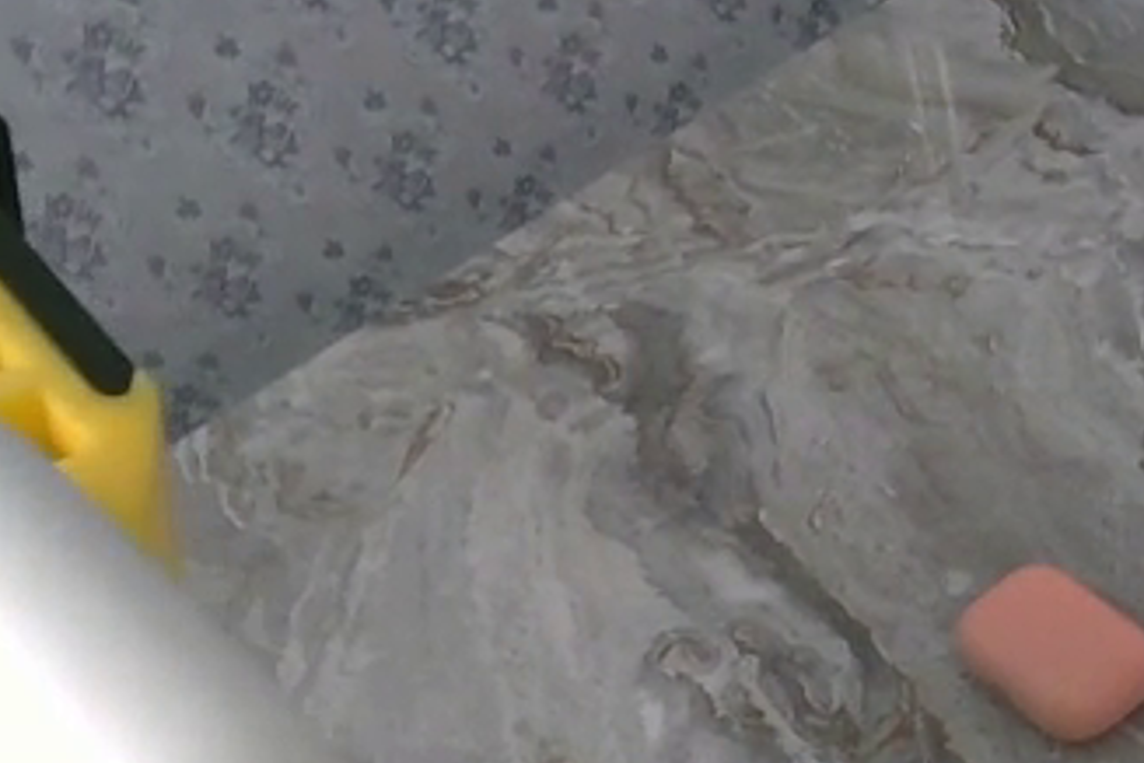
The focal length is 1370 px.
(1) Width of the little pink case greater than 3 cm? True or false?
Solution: true
